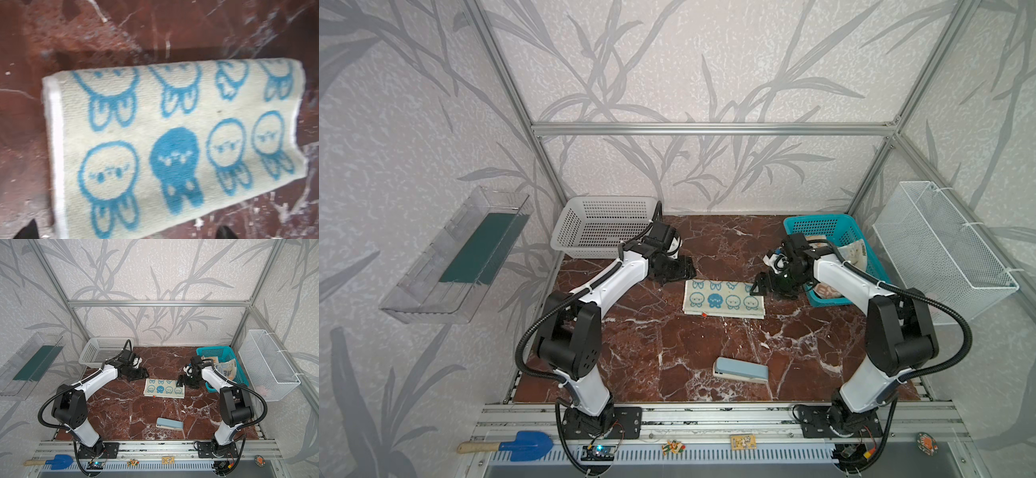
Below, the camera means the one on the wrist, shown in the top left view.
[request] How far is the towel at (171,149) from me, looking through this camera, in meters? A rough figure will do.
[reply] 0.23 m
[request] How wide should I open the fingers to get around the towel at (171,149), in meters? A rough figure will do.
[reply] 0.12 m
